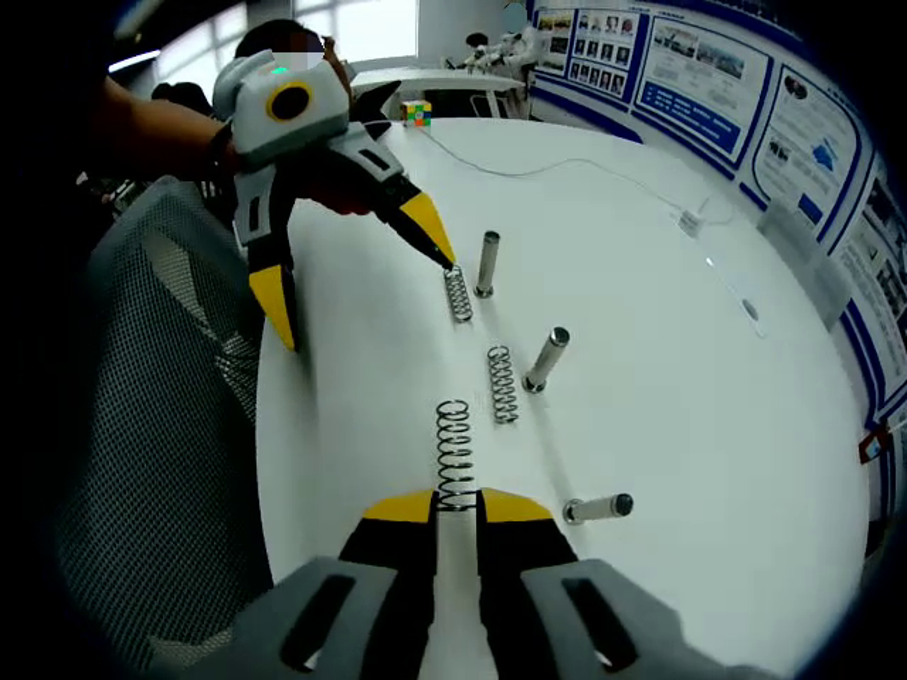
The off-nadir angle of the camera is 34°.
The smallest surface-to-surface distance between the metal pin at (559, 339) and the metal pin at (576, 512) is 76 mm.
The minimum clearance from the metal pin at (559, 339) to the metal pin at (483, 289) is 77 mm.
